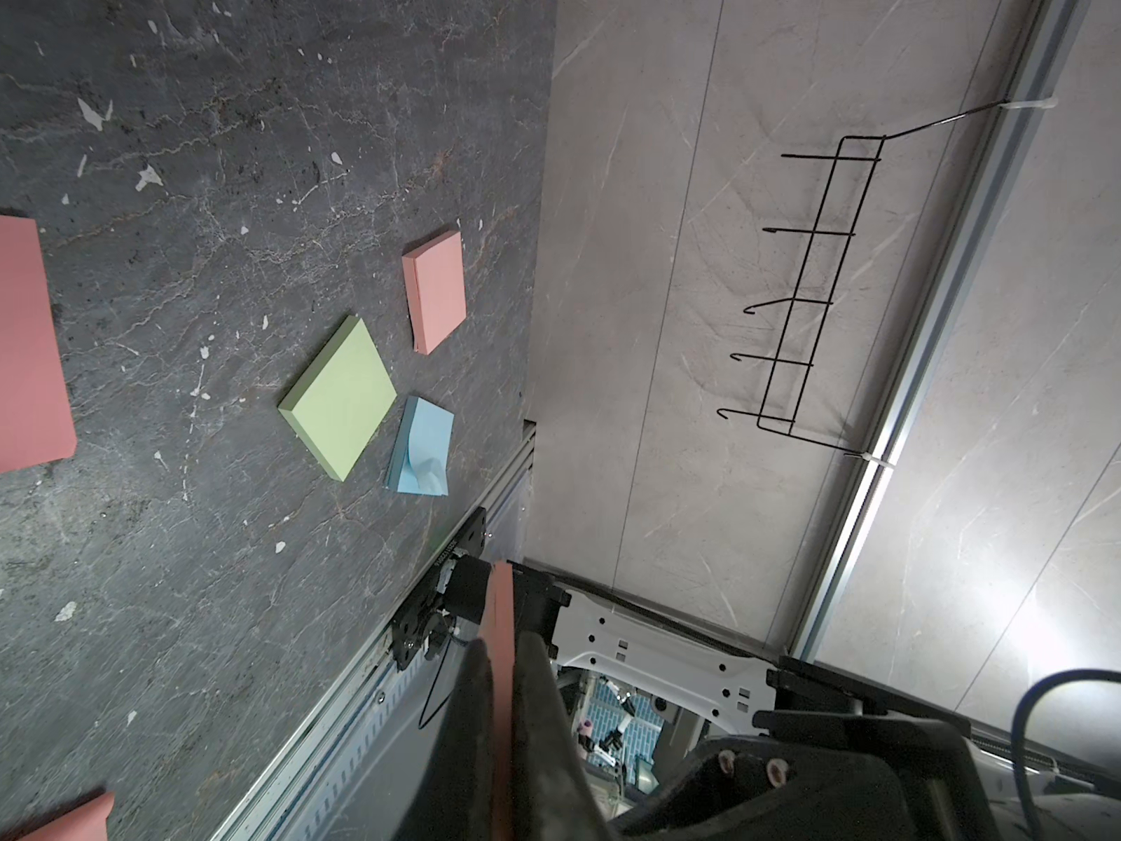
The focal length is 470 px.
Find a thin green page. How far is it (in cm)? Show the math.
Pixel: (335, 407)
Edge pixels: (308, 446), (379, 356)
Span in pixels = √((379 − 308)² + (446 − 356)²) = 115 px
Actual span ≈ 7.8 cm
Distance = focal length × actual span ÷ span in pixels = 470 × 7.8 ÷ 115 = 31.9 cm
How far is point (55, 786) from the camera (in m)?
0.20
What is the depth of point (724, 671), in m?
0.41
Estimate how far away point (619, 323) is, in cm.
69.7
